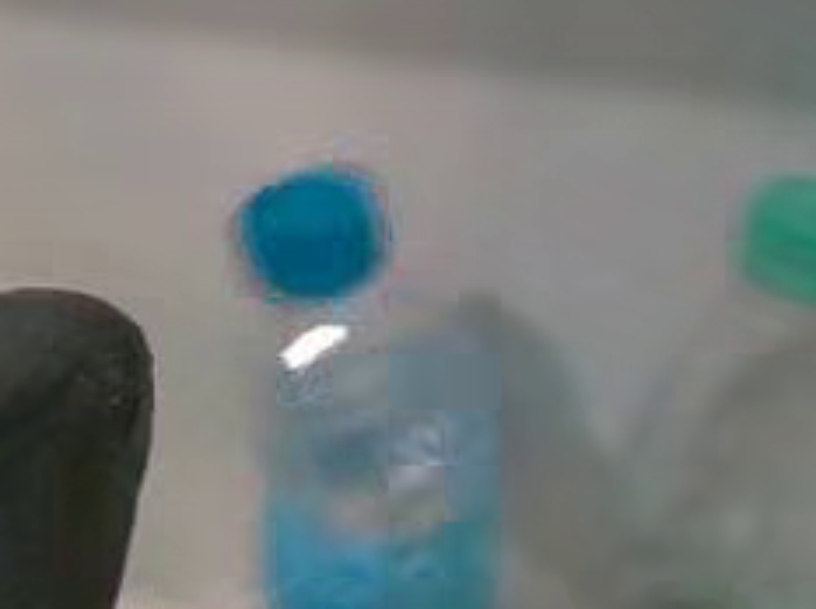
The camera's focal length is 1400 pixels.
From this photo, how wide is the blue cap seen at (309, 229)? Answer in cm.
3
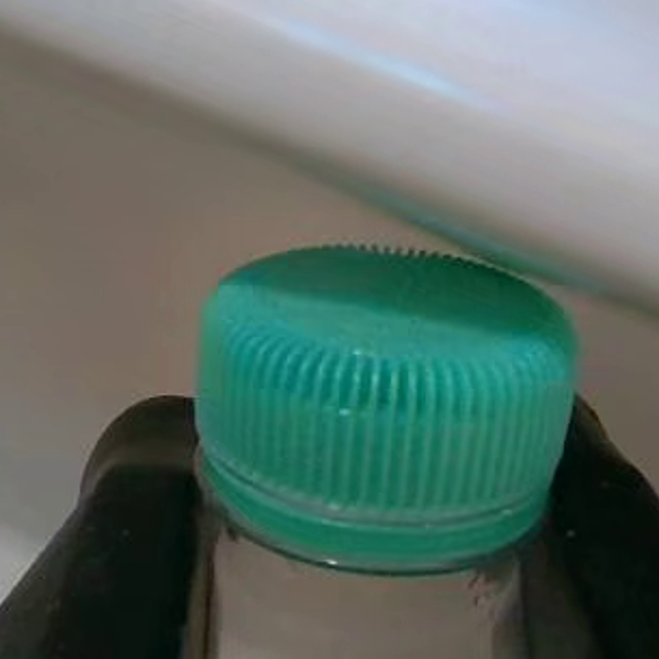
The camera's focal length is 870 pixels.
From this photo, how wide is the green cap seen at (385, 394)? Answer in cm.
3
